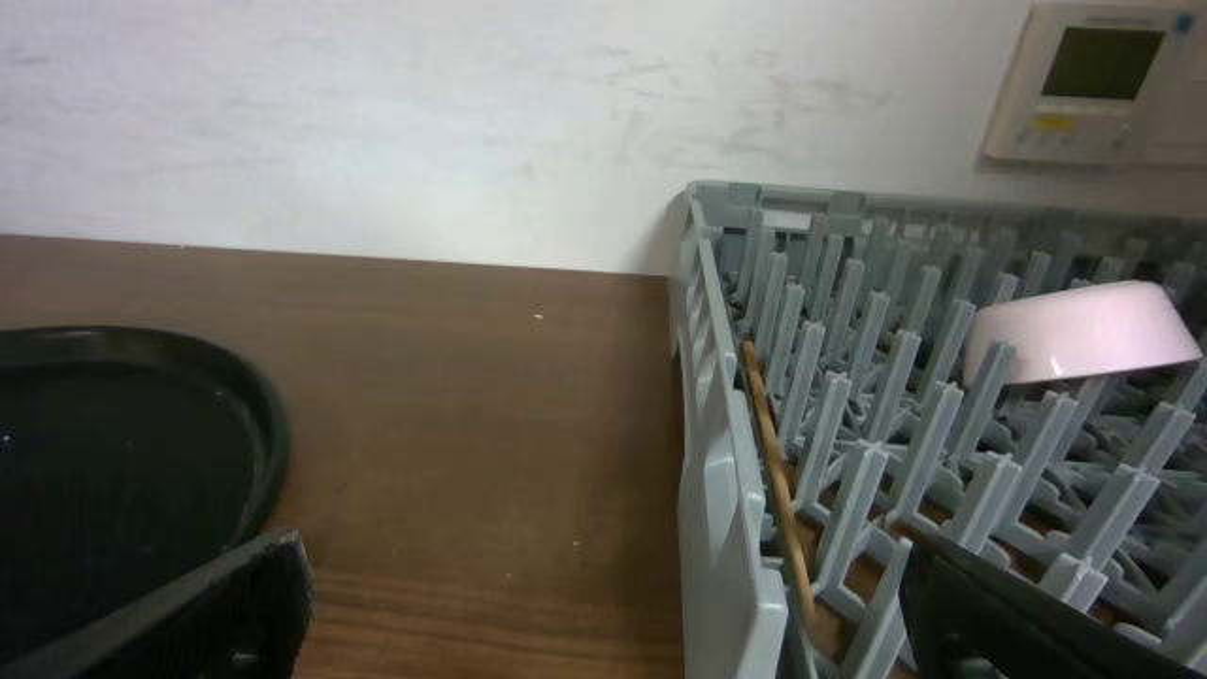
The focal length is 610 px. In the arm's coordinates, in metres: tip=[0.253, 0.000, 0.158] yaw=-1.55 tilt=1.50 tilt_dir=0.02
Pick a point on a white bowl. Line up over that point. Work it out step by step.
White bowl: pixel (1100, 329)
Spot straight below the gripper: below the image
Error right in the image ~ 0.274 m
Error up in the image ~ 0.226 m
Image right, in the arm's axes = (cos(yaw), sin(yaw)) = (cos(-1.55), sin(-1.55)) = (0.021, -1.000)
Image up, in the arm's axes = (-sin(yaw), cos(yaw)) = (1.000, 0.021)
Move = error right * image right + error up * image up = 0.274 * (0.021, -1.000) + 0.226 * (1.000, 0.021) = (0.232, -0.269) m
Goal = tip + move = (0.253, 0.000) + (0.232, -0.269) = (0.485, -0.269) m
Length of the move = sqrt(0.232**2 + (-0.269)**2) = 0.355 m
Lined up already (within 0.02 m)? 0.355 >= 0.02, so no
